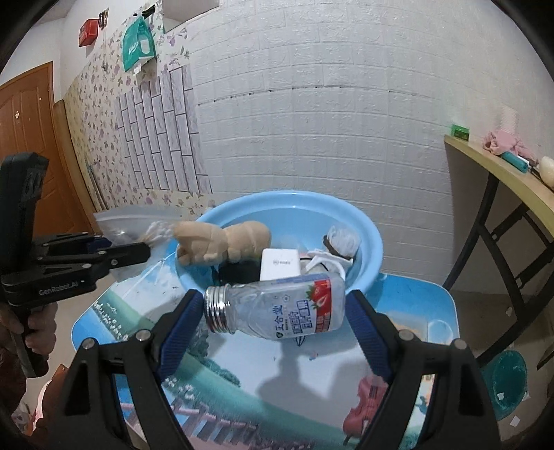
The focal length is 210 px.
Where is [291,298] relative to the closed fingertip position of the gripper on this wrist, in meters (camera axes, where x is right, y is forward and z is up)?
(0.008, -0.021, 0.002)

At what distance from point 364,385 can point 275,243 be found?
0.850 ft

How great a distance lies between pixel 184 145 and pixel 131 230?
0.804 metres

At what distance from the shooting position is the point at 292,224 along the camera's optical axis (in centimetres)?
36.0

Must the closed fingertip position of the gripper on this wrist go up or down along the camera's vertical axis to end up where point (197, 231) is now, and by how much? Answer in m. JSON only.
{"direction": "up", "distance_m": 0.038}

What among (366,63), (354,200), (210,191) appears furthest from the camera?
(210,191)

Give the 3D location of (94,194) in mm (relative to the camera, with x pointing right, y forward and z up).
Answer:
(-1705, 1434, 365)

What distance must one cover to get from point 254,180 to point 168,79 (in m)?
0.602

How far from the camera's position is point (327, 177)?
2.260ft

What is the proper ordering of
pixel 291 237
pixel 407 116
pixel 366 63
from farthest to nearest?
pixel 407 116, pixel 366 63, pixel 291 237

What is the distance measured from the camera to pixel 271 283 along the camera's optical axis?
117 millimetres

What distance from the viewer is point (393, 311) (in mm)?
246

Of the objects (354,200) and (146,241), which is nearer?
(146,241)

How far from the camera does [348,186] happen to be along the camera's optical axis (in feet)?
2.227

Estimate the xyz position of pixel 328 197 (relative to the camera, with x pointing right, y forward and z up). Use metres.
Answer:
(0.086, 0.329, 0.058)

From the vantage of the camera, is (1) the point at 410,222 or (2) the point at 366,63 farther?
(1) the point at 410,222

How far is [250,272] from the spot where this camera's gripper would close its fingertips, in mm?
123

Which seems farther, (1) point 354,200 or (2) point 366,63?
(1) point 354,200

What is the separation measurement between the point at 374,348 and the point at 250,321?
68mm

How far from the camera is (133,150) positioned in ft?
3.060

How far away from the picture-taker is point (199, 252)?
0.206m

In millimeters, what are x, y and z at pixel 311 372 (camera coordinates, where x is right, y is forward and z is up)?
(40, 194, -152)

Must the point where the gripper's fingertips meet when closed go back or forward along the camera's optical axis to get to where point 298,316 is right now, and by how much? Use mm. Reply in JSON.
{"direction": "back", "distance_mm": 21}

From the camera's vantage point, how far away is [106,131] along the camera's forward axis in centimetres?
91.3

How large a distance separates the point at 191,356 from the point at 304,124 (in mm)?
665

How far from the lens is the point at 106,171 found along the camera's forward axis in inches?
44.63

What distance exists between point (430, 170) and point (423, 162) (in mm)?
37
